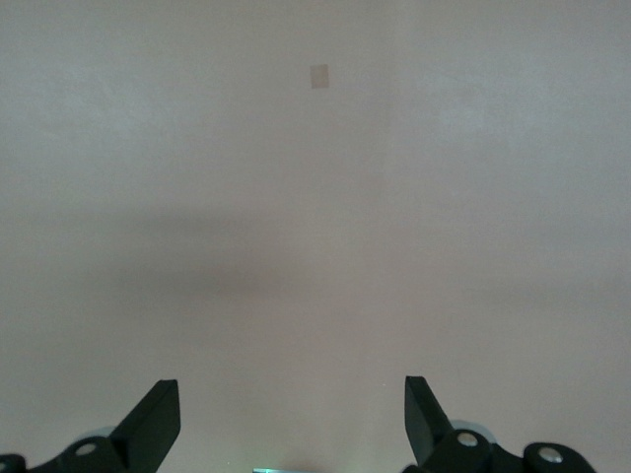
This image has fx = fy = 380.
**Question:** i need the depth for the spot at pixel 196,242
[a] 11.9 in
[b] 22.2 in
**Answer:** b

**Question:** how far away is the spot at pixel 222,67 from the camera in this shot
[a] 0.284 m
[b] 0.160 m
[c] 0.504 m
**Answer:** c

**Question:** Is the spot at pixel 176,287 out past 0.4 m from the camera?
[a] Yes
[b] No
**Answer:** a

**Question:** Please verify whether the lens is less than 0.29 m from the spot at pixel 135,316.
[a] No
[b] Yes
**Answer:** a

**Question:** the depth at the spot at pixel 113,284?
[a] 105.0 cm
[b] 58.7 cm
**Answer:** b

